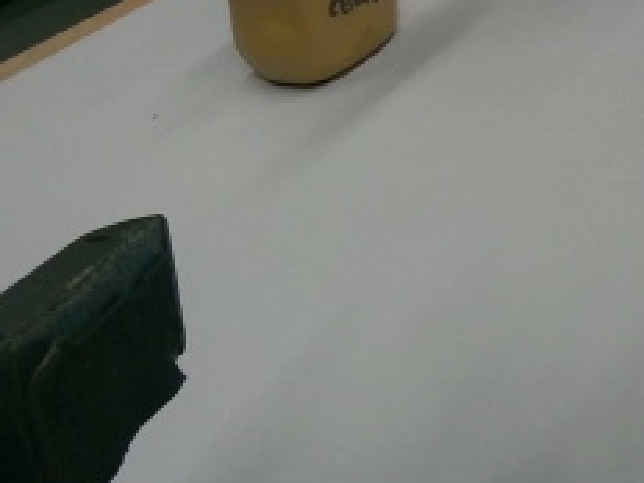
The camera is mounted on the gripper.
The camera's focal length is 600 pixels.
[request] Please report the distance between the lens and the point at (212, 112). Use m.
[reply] Close to 0.308 m.
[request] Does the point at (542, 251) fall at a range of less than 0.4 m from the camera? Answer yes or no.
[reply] Yes
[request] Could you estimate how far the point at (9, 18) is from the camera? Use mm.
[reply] It's roughly 1612 mm from the lens.
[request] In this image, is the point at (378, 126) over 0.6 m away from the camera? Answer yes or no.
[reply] No
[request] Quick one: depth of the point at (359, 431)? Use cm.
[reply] Roughly 15.5 cm.
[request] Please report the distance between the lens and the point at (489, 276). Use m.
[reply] It's about 0.181 m away.
